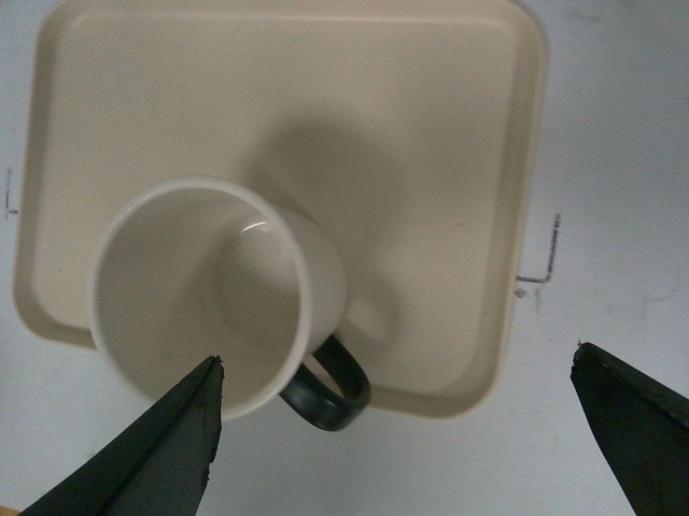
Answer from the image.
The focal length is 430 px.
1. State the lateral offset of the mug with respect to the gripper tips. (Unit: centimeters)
8.9 to the left
